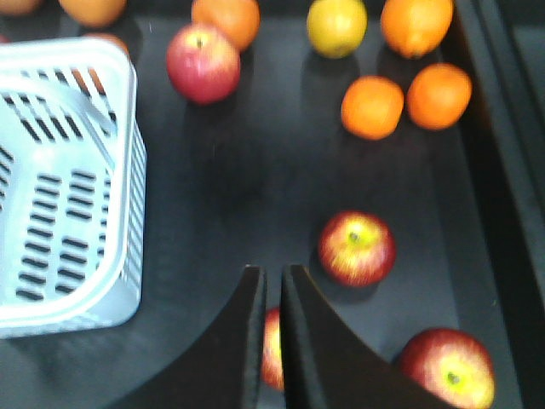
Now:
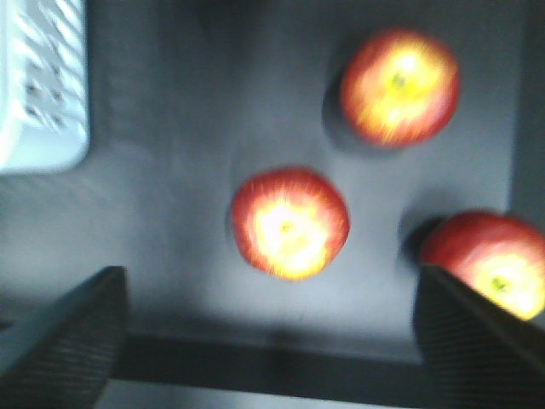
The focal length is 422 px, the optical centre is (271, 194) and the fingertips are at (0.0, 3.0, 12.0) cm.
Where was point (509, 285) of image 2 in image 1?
[460, 376]
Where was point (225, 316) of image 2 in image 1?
out of view
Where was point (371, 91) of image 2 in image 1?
[337, 245]
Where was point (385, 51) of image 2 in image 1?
[341, 222]
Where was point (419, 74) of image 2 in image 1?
[365, 233]
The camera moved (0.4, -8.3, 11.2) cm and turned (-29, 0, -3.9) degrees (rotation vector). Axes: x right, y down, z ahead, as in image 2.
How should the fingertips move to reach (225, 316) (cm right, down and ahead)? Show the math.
Same point in image 1: out of view, so can't triangulate
Depth by eye ≈ 32.9 cm
Right of the camera = (x - centre x) × depth / focal length = (225 - 271) × 32.9 / 422 = -3.6 cm
Down from the camera = (y - centre y) × depth / focal length = (316 - 194) × 32.9 / 422 = 9.5 cm
From the fingertips = (right, down, depth) - fingertips = (-3.6, 9.5, 32.9) - (0.0, 3.0, 12.0) = (-3.6, 6.5, 20.9) cm
Between the fingers? no
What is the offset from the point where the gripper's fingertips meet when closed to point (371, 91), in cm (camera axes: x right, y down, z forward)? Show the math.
Same point in image 1: (337, 245)
Lens distortion: small
With the camera's turn undone = (337, 245) rotated by (29, 0, 3.9) degrees = (345, 28)
Shift in y = 28 - 91 = -63 px
Pixels from centre = 28 - 194 = -166 px
Depth = (focal length × move down - pixels from centre × move ahead) / shift = (422 × (-8.3) - (-166) × 11.2) / (-63) = (-3502.6 - (-1859.2)) / (-63) = -1643.4 / (-63) = 26.1 cm
Right of the camera = (x - centre x) × depth / focal length = (371 - 271) × 26.1 / 422 = 6.2 cm
Down from the camera = (y - centre y) × depth / focal length = (91 - 194) × 26.1 / 422 = -6.4 cm
From the fingertips = (right, down, depth) - fingertips = (6.2, -6.4, 26.1) - (0.0, 3.0, 12.0) = (6.2, -9.4, 14.1) cm
Between the fingers? no
